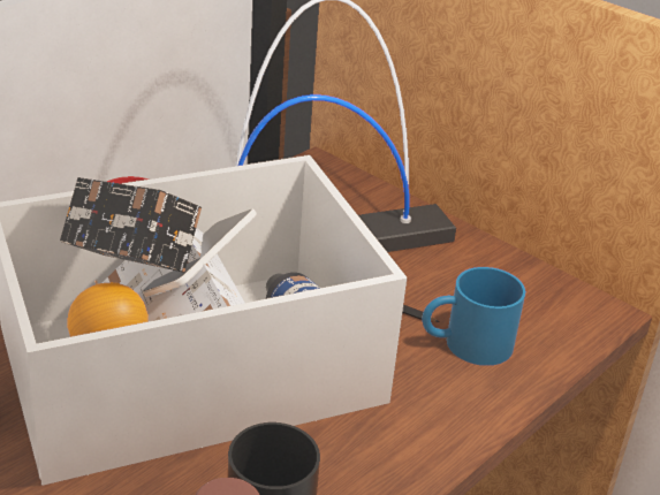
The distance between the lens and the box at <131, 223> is 4 feet.
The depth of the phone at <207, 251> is 4 feet.
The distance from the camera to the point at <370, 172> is 5 feet.
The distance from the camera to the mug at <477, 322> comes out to 4 feet.
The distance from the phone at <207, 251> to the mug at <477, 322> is 1 foot.
